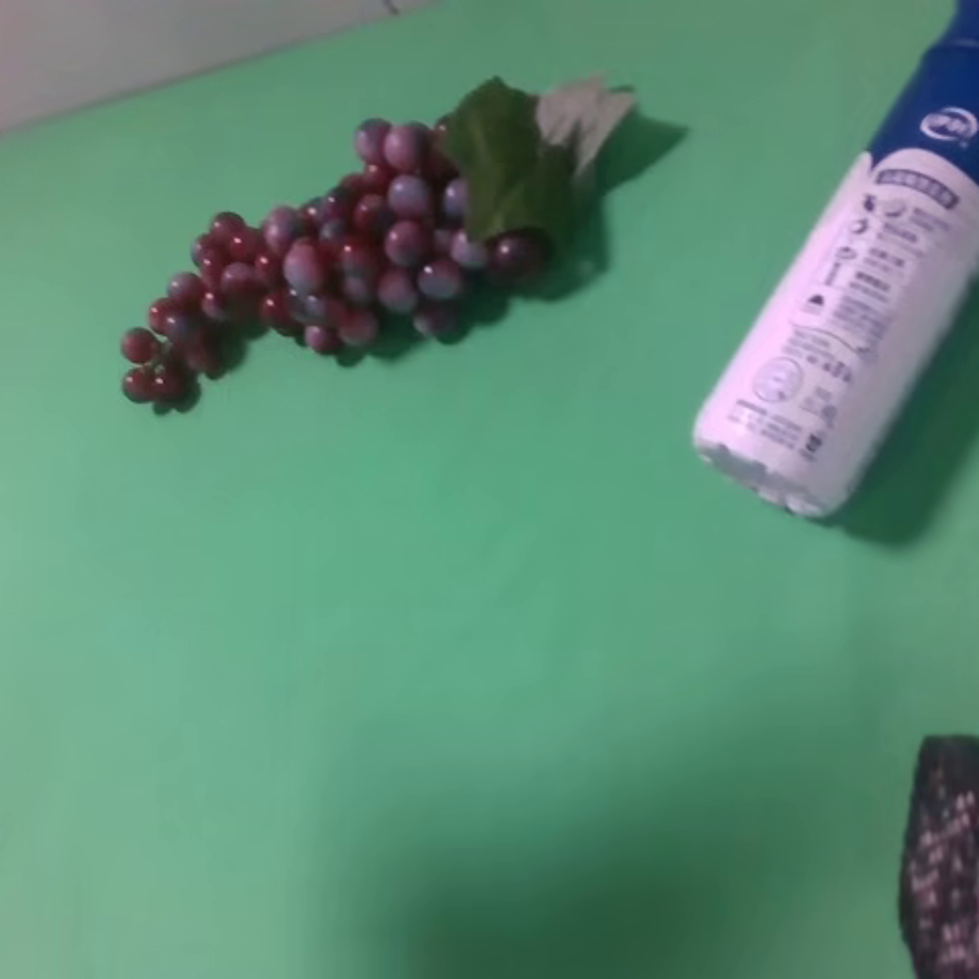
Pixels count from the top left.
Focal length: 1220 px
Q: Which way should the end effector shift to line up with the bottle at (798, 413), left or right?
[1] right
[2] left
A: 1
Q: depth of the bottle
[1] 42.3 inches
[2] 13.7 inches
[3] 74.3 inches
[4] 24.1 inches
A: 2
